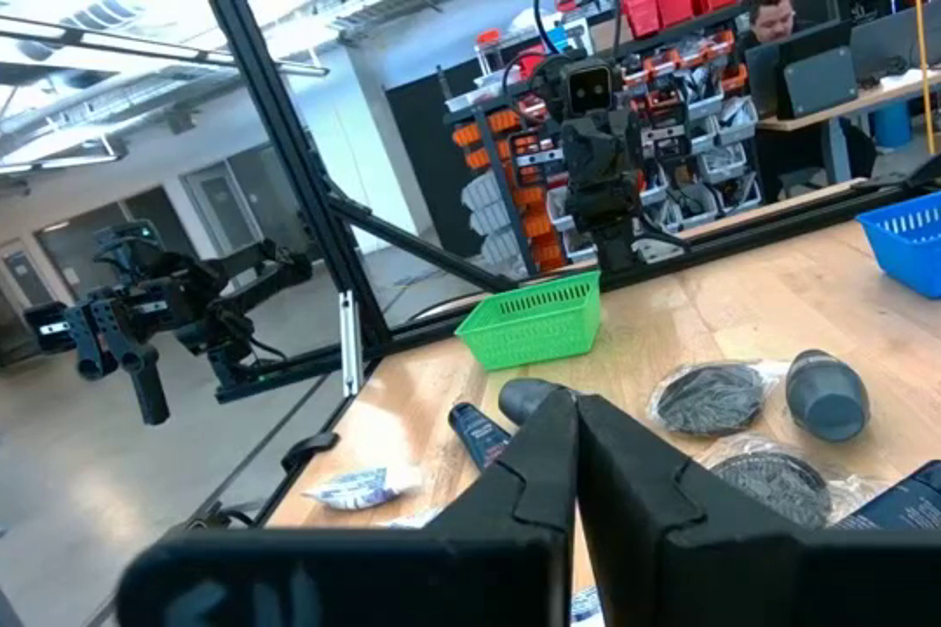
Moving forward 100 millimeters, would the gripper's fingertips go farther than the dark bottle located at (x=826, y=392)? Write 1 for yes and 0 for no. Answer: 0
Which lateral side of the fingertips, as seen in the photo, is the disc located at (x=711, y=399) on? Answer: right
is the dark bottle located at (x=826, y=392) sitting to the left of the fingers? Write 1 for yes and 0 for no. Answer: 0
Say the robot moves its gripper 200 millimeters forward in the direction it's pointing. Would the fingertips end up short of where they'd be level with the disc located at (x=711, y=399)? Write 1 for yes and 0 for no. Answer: 1
